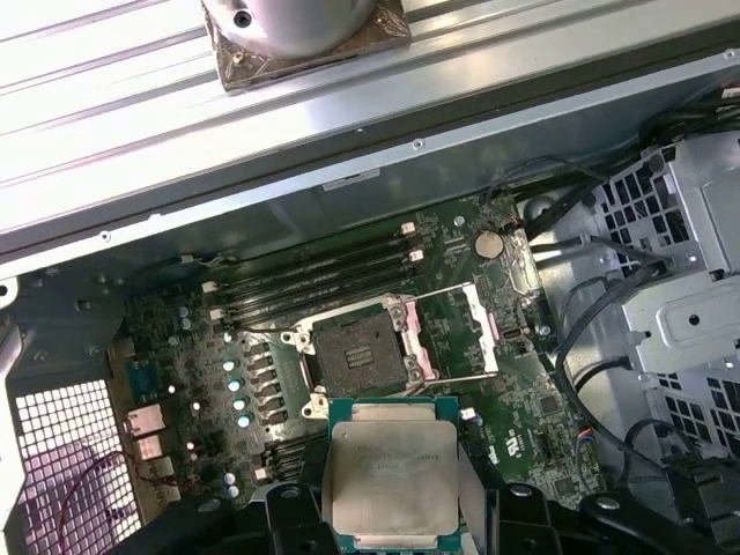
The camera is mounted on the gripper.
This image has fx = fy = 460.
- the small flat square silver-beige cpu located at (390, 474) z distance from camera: 15.5 cm
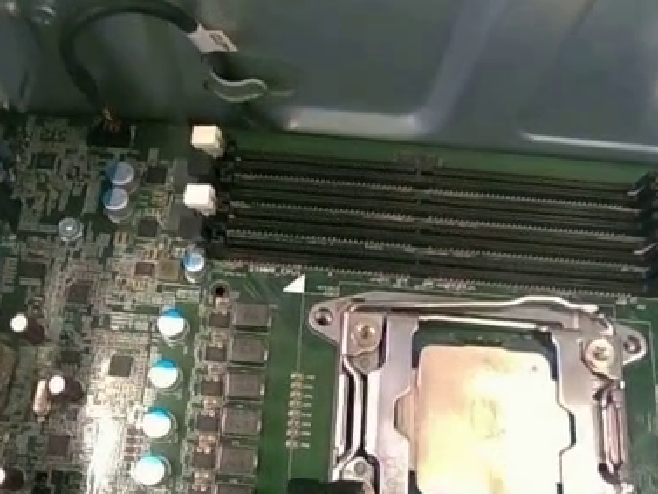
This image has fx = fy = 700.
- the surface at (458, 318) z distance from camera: 20.9 cm
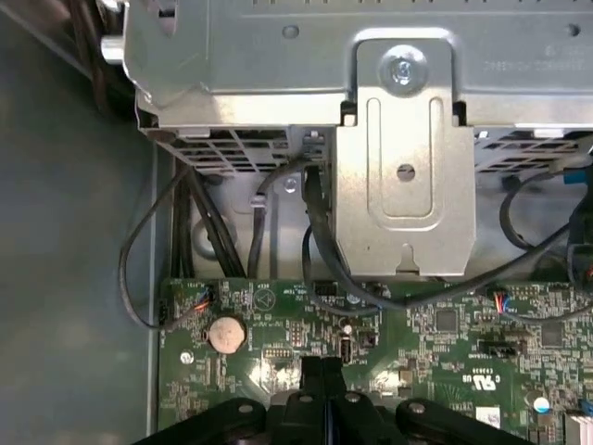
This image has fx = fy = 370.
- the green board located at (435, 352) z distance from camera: 20.4 cm
